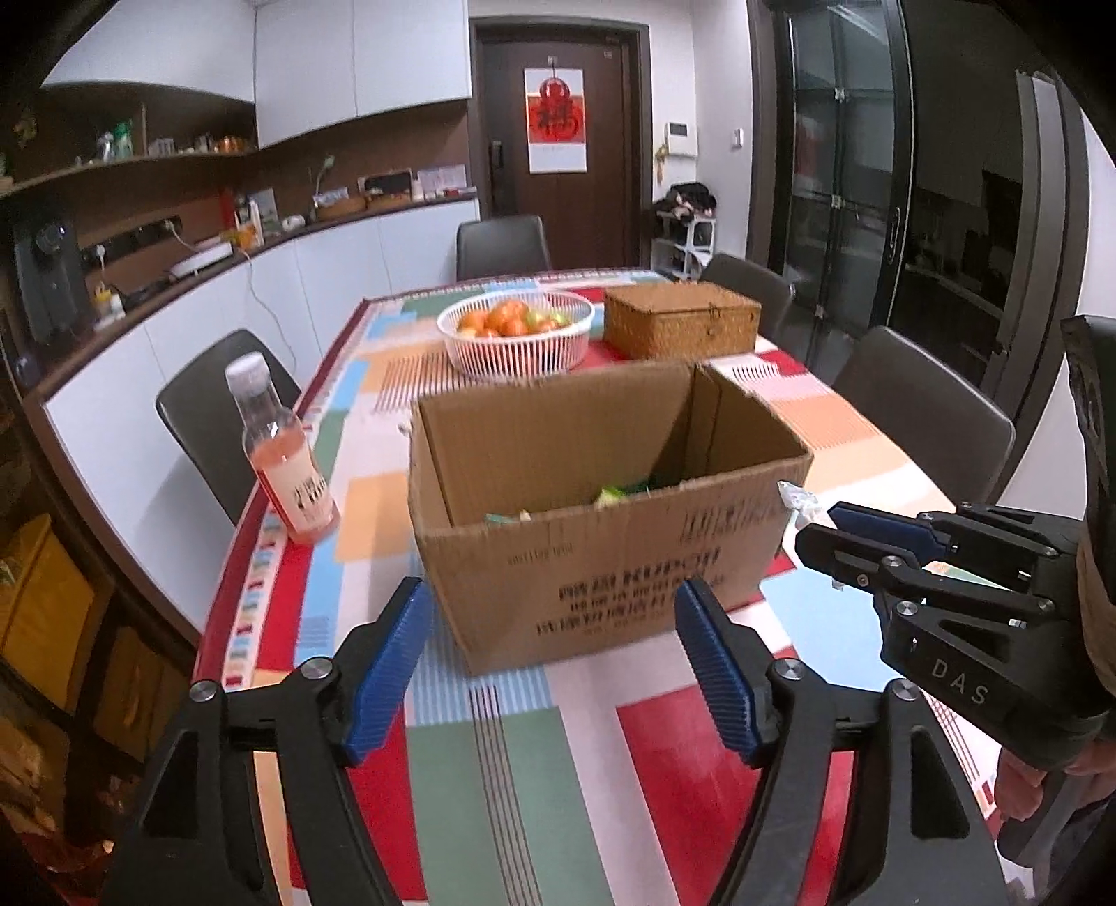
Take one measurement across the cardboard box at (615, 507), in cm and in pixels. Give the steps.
Real size ≈ 20.1 cm
Edge pixels: (587, 371), (642, 637)
Apparent size = √((642 - 587)² + (637 - 371)²) = 272 px
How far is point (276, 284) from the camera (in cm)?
135.1
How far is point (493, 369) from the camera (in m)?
0.61
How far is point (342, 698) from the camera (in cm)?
7.3
